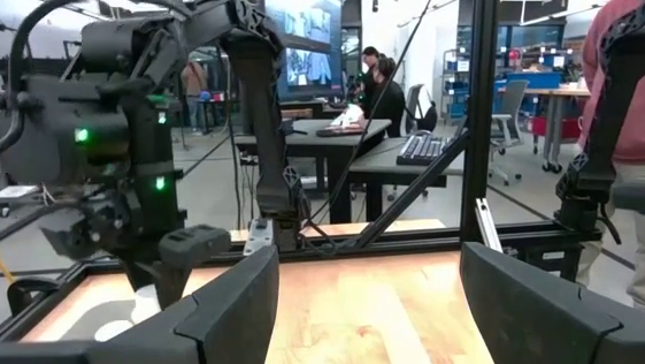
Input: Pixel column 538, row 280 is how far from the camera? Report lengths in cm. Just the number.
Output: 7.5
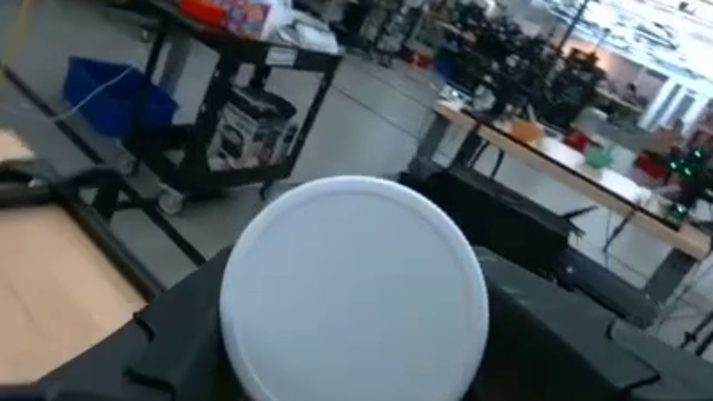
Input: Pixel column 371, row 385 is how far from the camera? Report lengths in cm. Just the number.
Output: 8.2
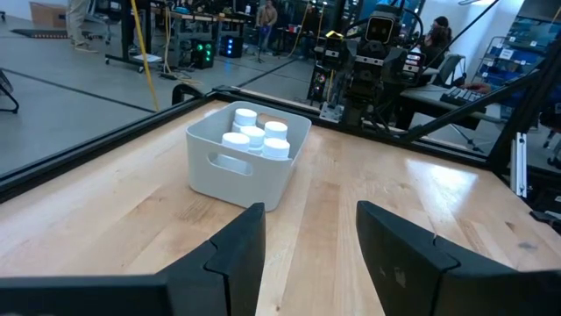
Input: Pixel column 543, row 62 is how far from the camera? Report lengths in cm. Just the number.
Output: 59.5
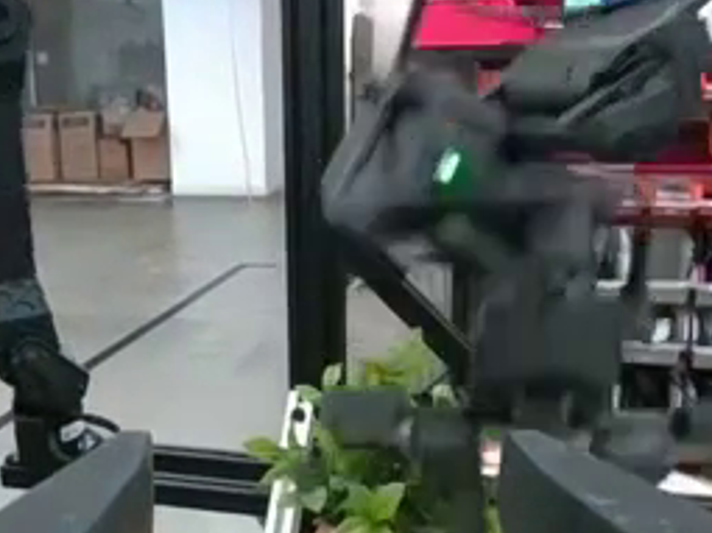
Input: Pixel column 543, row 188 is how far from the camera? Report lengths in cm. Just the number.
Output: 38.7
